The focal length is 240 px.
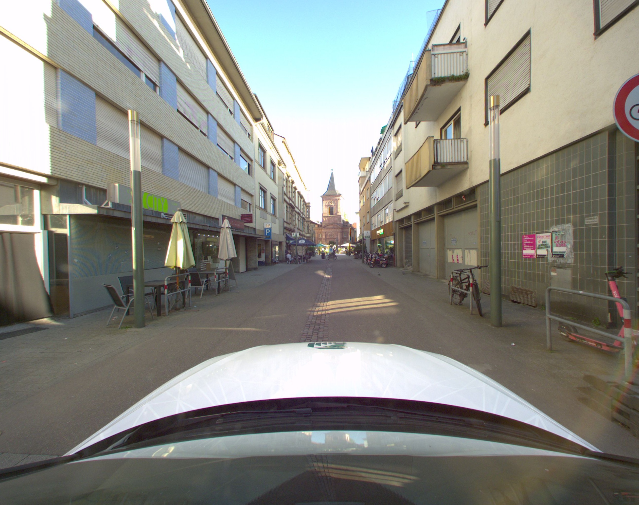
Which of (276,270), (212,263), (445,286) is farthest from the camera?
(276,270)

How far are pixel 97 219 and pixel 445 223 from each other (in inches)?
516

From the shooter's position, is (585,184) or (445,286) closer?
(585,184)

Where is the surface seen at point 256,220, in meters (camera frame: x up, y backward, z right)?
(2.52, -19.82, -5.60)

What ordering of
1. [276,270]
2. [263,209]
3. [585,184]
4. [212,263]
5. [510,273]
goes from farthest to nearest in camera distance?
1. [263,209]
2. [276,270]
3. [212,263]
4. [510,273]
5. [585,184]

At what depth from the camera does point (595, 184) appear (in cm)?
452

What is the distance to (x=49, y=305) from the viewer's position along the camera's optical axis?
5.43 m

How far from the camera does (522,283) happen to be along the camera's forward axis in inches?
252

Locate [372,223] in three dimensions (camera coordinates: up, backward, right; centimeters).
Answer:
(351, -3093, 622)

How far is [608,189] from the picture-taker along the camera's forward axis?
444 cm

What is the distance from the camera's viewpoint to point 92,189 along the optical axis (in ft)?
20.7

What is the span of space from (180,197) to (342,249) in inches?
2709

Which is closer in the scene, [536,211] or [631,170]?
[631,170]

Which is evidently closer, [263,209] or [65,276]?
[65,276]

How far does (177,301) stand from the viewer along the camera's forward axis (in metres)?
6.38

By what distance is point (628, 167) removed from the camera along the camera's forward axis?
424 cm

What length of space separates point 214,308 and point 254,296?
166 cm

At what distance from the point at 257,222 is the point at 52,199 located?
14.8 m

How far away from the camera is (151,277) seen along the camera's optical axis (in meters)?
8.36

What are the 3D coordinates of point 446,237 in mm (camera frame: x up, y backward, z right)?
(639, -11659, 5953)

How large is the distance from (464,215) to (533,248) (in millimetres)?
4207

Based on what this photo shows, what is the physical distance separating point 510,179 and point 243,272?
15.9 metres

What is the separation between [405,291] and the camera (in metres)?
8.65
